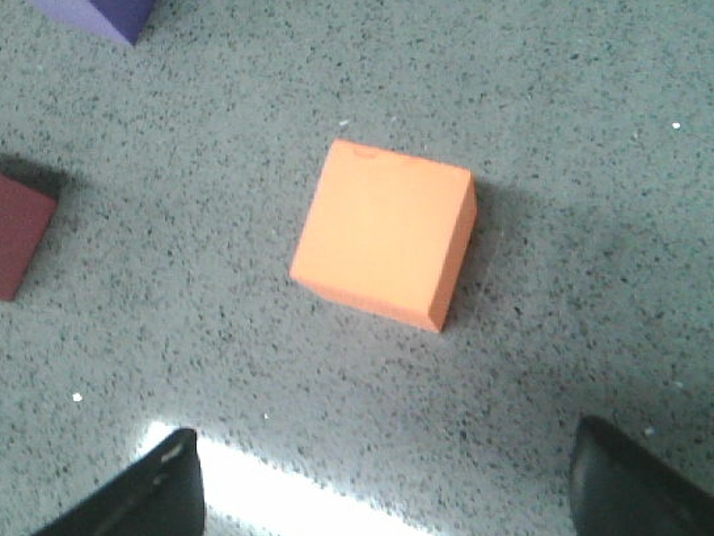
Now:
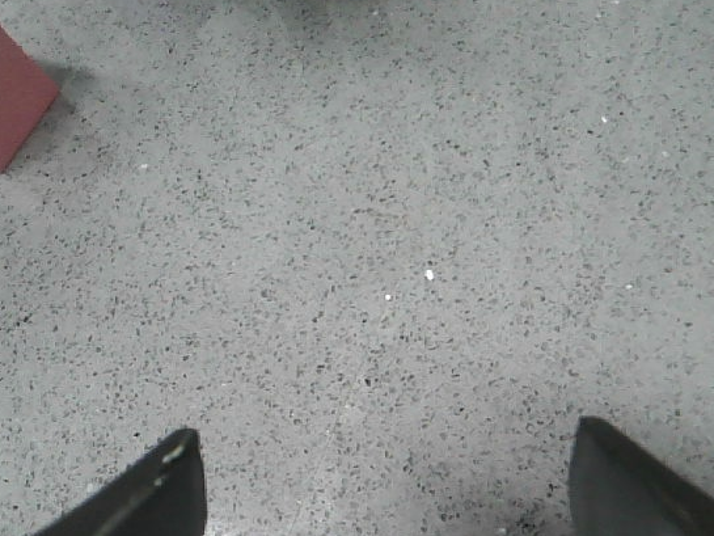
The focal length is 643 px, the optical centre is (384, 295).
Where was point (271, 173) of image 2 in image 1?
[296, 314]
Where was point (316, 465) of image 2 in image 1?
out of view
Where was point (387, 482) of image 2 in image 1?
out of view
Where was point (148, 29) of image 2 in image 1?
[144, 125]
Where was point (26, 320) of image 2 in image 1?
[66, 474]
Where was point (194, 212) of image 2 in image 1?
[221, 358]
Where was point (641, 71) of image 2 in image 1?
[678, 207]
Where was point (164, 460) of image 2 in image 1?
on the gripper
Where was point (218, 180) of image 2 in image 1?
[241, 320]
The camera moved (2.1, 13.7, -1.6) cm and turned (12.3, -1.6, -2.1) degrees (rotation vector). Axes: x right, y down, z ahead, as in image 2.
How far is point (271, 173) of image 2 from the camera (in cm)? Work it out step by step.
In image 1: (296, 314)
Lens distortion: small
With the camera's turn undone = (296, 314) rotated by (-12.3, 1.6, 2.1) degrees = (309, 452)
Shift in y = 452 - 173 = 279 px
Pixels from centre = 452 - 295 = 157 px
Depth = (focal length · move down - pixels from centre · move ahead) / shift = (643 · 13.7 - 157 · (-1.6)) / 279 = (8809.1 - (-251.2)) / 279 = 9060.3 / 279 = 32.5 cm
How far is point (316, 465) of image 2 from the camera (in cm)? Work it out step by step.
In image 1: out of view, so can't triangulate
Depth ≈ 26.3 cm
